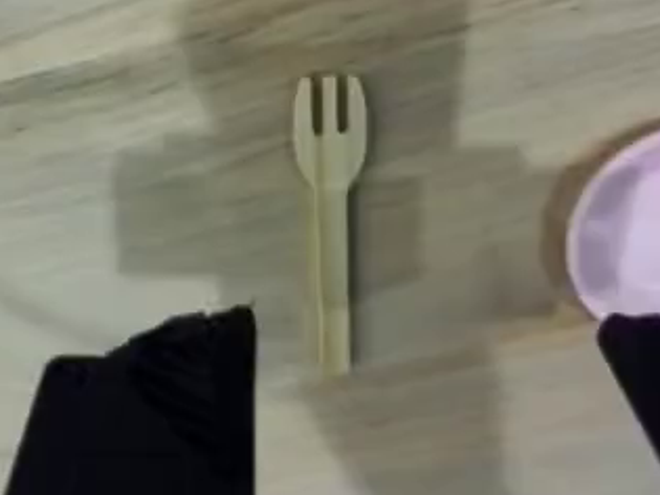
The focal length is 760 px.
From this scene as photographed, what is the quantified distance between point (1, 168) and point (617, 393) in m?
0.252

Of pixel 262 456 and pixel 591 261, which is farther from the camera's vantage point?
pixel 262 456

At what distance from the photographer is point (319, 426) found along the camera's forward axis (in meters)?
0.308

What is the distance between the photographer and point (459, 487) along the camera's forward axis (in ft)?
1.066

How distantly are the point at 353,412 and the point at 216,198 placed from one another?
104 mm

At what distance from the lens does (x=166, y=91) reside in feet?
0.844

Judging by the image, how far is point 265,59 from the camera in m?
0.258

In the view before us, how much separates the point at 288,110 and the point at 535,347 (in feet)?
0.440

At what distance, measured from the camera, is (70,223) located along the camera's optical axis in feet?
0.881

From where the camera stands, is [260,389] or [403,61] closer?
[403,61]

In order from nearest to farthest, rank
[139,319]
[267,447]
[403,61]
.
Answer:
[403,61], [139,319], [267,447]

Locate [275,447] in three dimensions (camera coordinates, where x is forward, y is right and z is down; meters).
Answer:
(0.309, -0.023, 0.082)

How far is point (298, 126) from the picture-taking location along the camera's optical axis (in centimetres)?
26.5

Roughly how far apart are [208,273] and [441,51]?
11.3 centimetres

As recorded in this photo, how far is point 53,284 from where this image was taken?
0.275m

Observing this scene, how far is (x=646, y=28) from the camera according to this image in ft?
0.881

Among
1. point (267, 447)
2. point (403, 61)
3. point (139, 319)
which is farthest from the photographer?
point (267, 447)

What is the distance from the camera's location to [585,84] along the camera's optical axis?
0.273m

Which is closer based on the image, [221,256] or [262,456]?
[221,256]

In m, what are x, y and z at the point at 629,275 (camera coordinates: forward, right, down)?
(0.293, 0.110, 0.011)

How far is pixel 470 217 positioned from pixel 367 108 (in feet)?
0.182

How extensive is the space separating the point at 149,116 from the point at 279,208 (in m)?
0.056

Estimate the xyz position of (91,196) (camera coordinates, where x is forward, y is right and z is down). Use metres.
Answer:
(0.266, -0.085, -0.018)
